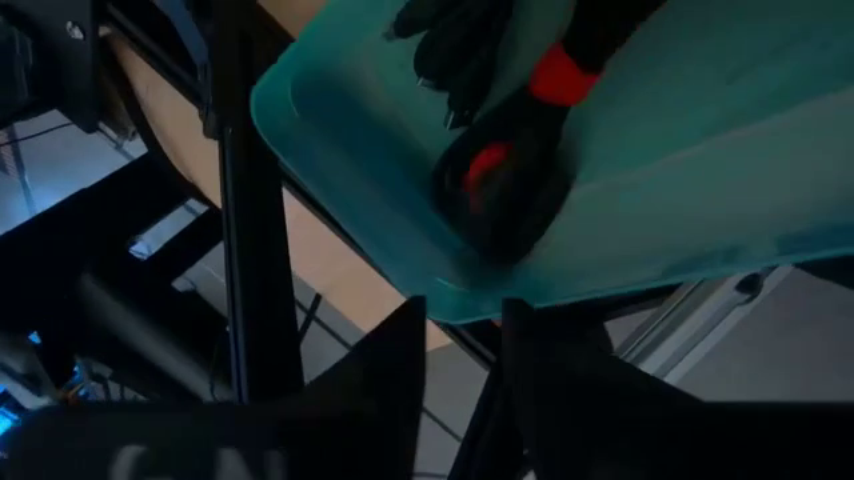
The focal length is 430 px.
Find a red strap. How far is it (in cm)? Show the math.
Position in the image: (562, 84)
Opposite edges: (538, 62), (582, 98)
Size in the image = sqrt((582 - 538)**2 + (98 - 62)**2) = 57 px
Real size ~ 2.3 cm
Distance from the camera = focal length * real size / size in the image = 430 * 2.3 / 57 = 17.4 cm
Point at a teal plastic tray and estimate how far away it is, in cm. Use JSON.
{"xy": [710, 139], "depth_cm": 16.8}
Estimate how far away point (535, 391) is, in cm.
8.1
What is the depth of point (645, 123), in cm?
17.4
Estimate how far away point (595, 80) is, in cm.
16.8
